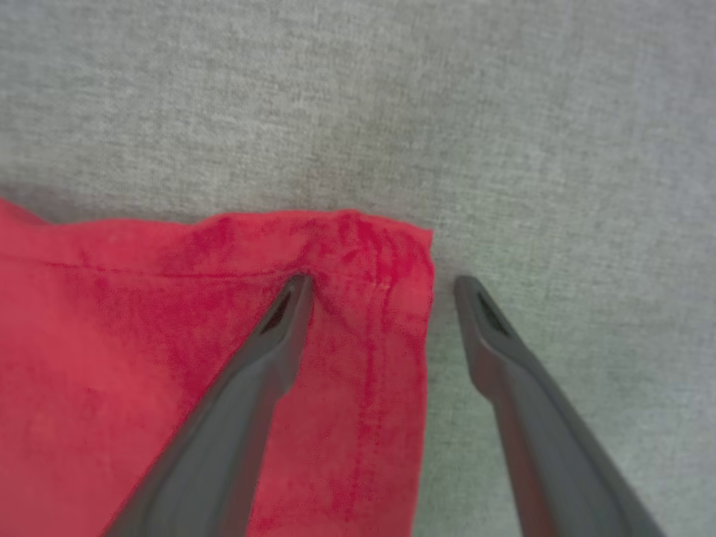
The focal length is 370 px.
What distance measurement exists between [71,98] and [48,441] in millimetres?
86

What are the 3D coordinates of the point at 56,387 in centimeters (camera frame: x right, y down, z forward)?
(-7.5, 3.0, 9.3)

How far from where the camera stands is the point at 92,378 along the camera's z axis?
0.306 ft

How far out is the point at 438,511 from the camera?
0.377 feet

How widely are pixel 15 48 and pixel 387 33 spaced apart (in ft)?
0.284

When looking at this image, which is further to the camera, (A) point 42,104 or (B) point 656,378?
(B) point 656,378

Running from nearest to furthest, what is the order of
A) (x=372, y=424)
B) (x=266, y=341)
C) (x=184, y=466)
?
1. (x=184, y=466)
2. (x=266, y=341)
3. (x=372, y=424)

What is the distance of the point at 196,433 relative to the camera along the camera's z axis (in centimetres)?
6.2

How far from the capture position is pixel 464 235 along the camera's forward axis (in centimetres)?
9.8

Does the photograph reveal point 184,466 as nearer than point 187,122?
Yes

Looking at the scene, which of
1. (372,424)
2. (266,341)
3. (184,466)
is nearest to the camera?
(184,466)

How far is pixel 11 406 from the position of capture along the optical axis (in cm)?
9.2

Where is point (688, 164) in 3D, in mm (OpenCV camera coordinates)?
(100, -31, 102)

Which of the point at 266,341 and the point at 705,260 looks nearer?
the point at 266,341

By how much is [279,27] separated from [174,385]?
9.2cm

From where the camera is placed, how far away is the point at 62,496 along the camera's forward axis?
0.320 feet

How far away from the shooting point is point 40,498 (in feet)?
0.319

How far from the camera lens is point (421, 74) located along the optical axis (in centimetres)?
9.1

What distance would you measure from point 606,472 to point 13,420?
5.22 inches

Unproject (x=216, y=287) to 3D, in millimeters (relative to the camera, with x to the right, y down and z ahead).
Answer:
(-35, 5, 93)

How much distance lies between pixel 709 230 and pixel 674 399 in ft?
0.191

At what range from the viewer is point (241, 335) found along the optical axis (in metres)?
0.095
